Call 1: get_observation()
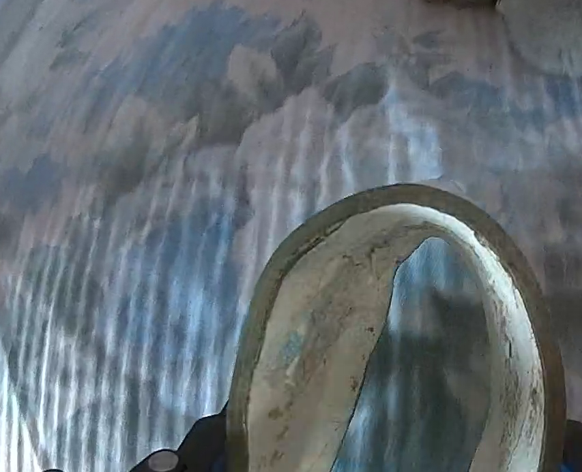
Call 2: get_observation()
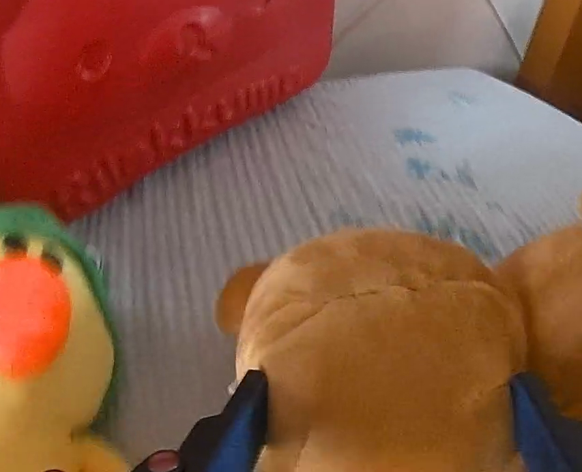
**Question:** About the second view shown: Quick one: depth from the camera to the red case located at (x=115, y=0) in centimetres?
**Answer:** 17.8 centimeters

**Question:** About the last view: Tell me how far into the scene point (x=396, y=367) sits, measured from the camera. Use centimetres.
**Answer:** 10.3 centimeters

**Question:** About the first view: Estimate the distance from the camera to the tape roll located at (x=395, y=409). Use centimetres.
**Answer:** 9.3 centimeters

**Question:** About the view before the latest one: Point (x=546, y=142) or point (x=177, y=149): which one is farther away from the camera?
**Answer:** point (x=177, y=149)

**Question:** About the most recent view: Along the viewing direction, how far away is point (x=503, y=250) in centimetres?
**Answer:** 24.9 centimeters

